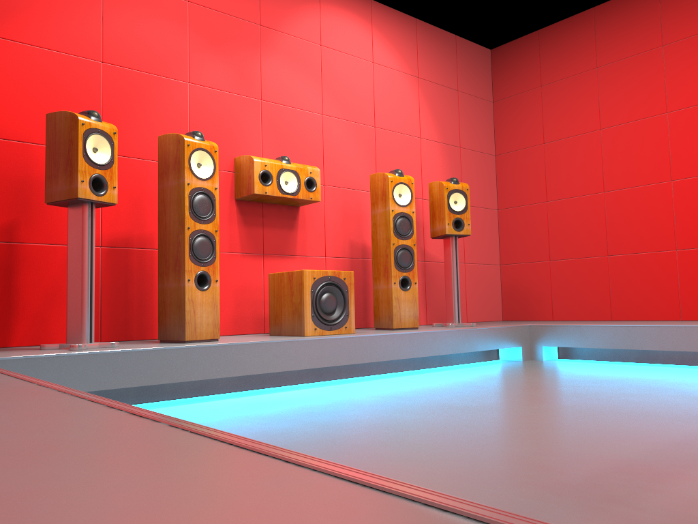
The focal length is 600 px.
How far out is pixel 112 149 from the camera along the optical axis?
2727 millimetres

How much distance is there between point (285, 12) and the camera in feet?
13.4

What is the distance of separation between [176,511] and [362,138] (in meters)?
4.17

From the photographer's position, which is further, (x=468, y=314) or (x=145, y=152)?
(x=468, y=314)

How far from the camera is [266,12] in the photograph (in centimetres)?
398

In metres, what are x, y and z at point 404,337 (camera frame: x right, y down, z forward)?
(0.32, 0.43, 3.47)

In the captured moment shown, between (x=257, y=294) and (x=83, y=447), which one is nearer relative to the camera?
(x=83, y=447)

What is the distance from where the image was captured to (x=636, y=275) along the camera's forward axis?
4.51 m

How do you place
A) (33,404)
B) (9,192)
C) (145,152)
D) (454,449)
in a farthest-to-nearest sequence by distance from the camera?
(145,152)
(9,192)
(454,449)
(33,404)

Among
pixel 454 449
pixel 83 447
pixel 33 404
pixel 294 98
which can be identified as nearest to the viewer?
pixel 83 447

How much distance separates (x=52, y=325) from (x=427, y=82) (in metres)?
3.41

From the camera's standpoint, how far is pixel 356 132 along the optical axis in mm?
4427

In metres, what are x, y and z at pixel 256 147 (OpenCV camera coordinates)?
(-0.59, -0.73, 3.85)

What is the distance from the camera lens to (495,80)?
5.55 metres

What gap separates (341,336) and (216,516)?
9.01 feet

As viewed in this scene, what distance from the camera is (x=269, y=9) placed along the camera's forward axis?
158 inches

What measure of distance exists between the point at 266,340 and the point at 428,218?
7.72ft

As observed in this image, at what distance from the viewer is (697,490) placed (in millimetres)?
1259

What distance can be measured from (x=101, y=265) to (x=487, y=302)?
3.29 metres

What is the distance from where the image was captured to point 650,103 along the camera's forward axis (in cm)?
448

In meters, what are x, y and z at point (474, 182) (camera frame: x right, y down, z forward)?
(1.09, -0.69, 5.28)

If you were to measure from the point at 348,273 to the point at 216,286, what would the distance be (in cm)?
81

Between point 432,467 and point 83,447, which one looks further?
point 432,467
